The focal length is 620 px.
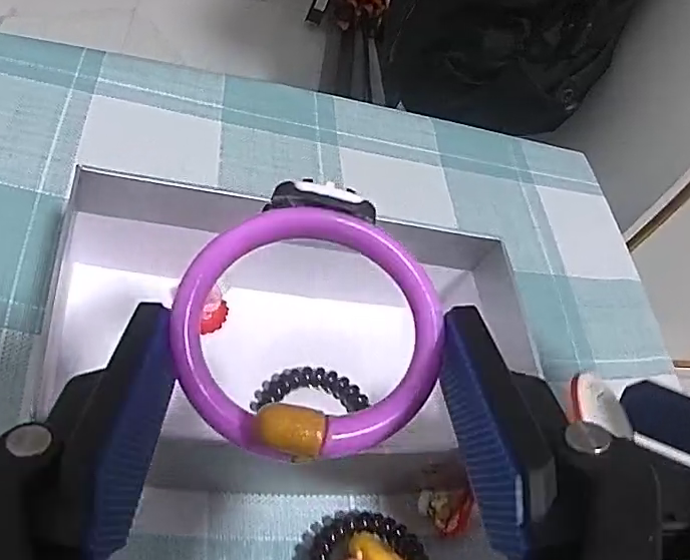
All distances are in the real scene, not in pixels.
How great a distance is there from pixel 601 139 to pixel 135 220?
48.3cm

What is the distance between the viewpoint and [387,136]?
0.379 m

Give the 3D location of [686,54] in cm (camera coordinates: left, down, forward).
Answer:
(-30.3, -18.2, 45.4)

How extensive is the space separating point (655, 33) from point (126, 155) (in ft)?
1.557

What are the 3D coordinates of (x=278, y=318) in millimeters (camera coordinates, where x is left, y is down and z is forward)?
(30, 17, 277)

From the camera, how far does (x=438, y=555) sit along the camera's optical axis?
24.2 centimetres

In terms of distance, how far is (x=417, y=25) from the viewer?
1.954 feet

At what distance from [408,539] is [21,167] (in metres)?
0.239

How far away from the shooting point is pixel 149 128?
30.7 centimetres

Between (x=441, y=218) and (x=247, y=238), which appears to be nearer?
(x=247, y=238)

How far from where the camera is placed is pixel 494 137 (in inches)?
16.59

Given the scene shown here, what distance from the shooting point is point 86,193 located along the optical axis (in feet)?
0.702

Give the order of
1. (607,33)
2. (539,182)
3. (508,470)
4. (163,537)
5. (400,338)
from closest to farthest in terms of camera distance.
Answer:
(508,470), (163,537), (400,338), (539,182), (607,33)

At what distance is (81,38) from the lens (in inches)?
35.34

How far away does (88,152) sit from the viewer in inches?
11.13

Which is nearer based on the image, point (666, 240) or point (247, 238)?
point (247, 238)

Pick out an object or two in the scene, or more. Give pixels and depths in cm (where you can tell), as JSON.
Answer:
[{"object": "small red trinket", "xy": [213, 314]}, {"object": "black coil hair tie", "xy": [313, 379]}, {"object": "small red charm", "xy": [446, 509], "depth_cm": 25.0}, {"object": "white open box", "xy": [105, 278], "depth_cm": 25.1}]

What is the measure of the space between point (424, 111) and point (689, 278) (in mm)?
349
